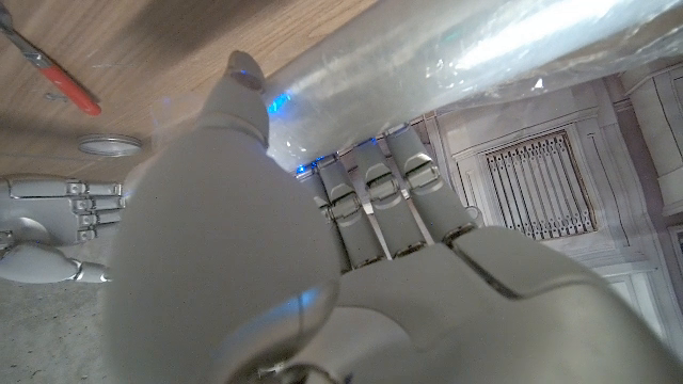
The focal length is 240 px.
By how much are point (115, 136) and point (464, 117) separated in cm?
65.4

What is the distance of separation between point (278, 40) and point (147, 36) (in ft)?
0.375

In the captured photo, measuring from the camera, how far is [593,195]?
1.439 feet

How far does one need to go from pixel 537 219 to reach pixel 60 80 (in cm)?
72.6

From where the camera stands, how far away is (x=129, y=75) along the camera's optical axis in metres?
0.255

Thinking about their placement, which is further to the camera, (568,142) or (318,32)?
(568,142)

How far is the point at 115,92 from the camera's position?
0.911ft

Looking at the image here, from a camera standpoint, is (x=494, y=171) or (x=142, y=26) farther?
(x=494, y=171)

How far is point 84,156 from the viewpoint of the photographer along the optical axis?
0.441 meters

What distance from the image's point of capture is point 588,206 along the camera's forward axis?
442 mm

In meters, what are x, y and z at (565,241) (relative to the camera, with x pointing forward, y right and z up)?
(0.455, 0.436, -0.074)

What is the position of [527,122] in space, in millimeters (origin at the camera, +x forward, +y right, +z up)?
(474, 379, 142)

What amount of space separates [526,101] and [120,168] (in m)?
0.883

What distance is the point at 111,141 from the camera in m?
0.398

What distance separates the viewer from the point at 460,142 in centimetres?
52.3

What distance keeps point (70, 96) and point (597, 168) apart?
782mm

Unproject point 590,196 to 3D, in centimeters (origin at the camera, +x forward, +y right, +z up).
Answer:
(44.0, 47.0, 0.4)

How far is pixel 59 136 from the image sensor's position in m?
0.353

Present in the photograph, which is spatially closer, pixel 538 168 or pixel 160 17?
pixel 160 17

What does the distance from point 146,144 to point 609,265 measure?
877 millimetres

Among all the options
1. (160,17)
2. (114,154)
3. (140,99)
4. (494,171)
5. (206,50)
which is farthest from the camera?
(494,171)

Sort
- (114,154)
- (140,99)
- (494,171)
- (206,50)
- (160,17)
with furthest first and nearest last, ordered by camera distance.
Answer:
(494,171) → (114,154) → (140,99) → (206,50) → (160,17)

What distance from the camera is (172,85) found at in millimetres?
285
